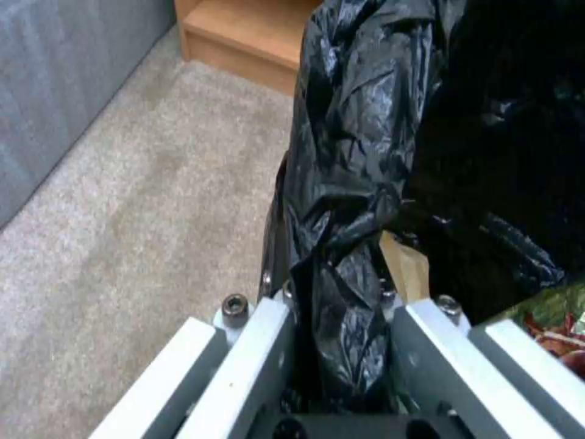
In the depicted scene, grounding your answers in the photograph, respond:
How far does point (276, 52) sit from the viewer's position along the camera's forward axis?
1.855ft

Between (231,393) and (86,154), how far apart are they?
548 millimetres

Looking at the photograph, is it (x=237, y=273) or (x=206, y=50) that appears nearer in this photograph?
(x=237, y=273)

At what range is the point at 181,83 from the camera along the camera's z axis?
59.4 cm

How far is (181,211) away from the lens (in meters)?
0.461

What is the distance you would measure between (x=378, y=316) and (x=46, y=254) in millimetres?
482

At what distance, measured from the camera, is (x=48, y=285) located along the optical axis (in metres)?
0.387

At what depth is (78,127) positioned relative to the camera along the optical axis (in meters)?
0.492

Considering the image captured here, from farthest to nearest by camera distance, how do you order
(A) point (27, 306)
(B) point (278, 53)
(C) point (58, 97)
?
1. (B) point (278, 53)
2. (C) point (58, 97)
3. (A) point (27, 306)

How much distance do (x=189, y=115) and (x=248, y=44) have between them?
0.501 ft

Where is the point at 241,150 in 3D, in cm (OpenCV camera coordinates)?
(-8.9, -9.1, 53.1)

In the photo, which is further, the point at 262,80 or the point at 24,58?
the point at 262,80

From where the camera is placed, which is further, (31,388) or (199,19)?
(199,19)

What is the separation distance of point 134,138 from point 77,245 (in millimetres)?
170

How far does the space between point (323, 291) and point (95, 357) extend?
1.226 ft

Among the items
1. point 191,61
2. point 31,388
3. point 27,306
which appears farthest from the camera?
point 191,61

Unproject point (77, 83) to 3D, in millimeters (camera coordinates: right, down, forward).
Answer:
(-342, -161, 469)

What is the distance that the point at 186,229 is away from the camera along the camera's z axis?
1.467ft

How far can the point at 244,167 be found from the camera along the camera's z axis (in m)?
0.514

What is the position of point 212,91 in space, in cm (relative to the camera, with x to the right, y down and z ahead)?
(-15.7, -19.2, 59.5)

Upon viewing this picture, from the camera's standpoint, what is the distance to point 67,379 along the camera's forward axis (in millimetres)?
340

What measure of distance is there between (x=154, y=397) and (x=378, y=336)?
0.205 feet

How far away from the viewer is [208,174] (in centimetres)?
49.9
